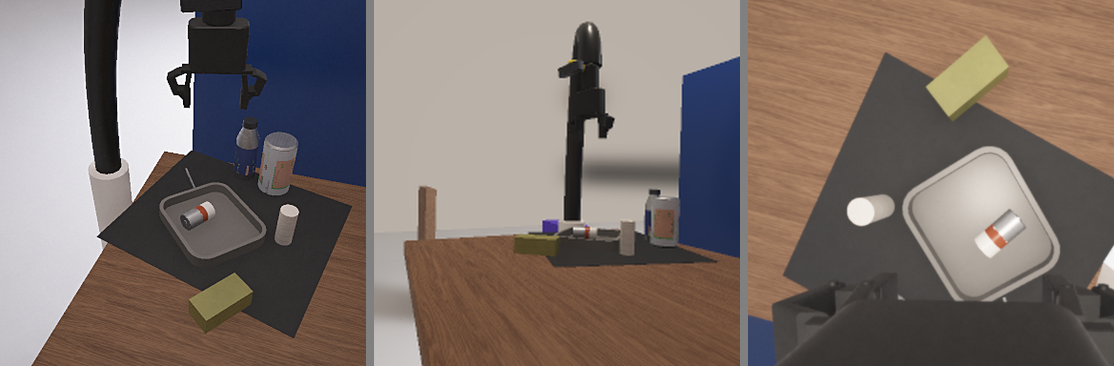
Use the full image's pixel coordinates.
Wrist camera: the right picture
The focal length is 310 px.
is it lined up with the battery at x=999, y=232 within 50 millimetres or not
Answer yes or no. Yes.
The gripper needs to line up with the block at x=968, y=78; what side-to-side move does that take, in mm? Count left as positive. 15
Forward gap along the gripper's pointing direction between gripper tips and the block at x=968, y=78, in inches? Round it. 9
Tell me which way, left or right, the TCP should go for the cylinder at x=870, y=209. left
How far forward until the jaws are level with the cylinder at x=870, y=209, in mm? 190
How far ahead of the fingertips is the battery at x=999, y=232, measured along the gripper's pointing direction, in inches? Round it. 9
